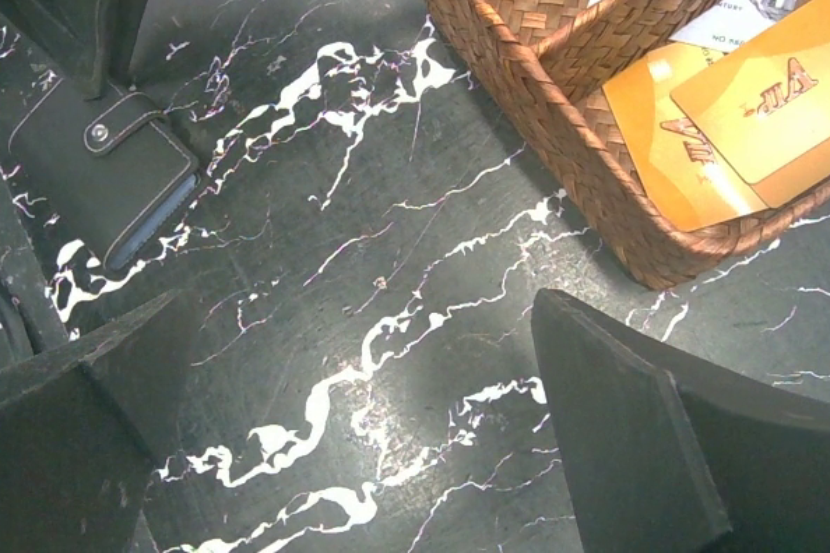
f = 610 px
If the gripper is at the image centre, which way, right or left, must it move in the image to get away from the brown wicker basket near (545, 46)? Left.
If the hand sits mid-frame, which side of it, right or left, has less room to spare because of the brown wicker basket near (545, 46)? Right.
